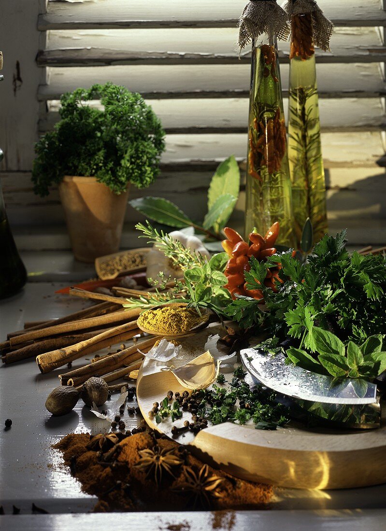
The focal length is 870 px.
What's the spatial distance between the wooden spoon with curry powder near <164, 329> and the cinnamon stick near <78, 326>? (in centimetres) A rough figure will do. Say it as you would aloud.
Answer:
eleven centimetres
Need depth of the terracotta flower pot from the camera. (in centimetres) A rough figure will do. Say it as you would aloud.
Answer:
one hundred five centimetres
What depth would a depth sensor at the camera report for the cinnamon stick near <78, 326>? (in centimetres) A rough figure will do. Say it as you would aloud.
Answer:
ninety centimetres
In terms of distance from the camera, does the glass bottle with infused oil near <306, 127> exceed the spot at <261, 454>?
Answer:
yes
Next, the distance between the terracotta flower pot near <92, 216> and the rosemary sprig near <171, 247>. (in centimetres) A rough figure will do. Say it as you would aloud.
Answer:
nineteen centimetres
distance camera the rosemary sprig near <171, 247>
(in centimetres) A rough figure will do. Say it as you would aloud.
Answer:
ninety centimetres
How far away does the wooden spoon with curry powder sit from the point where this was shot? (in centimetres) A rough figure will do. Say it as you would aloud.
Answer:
eighty-three centimetres
